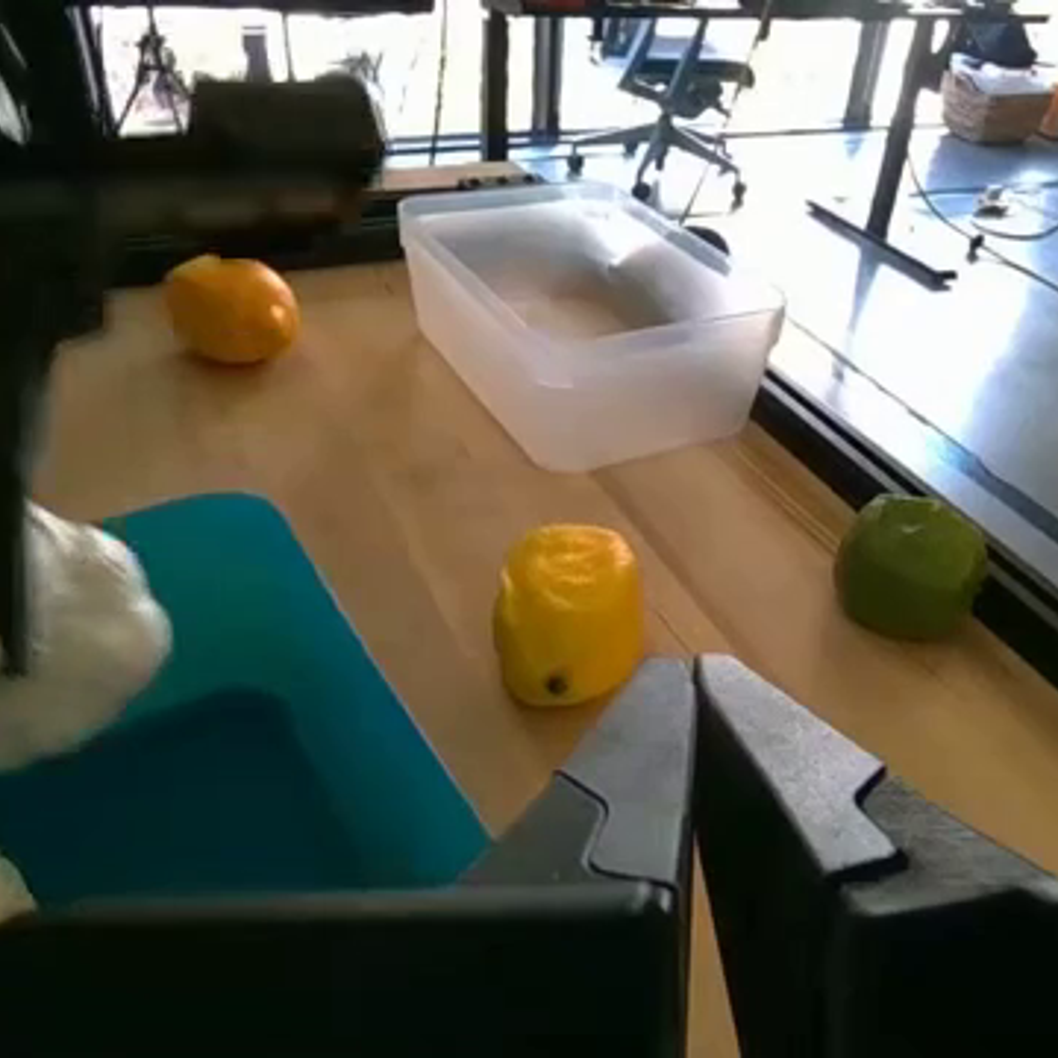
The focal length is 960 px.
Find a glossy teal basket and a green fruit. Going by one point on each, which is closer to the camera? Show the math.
Glossy teal basket: at (260, 783), depth ~ 26.8 cm
Green fruit: at (912, 553), depth ~ 33.0 cm
Depths: 26.8 < 33.0
Closer to the camera: glossy teal basket
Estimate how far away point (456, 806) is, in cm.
19.4
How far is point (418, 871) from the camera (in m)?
0.24
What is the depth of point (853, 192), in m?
3.56
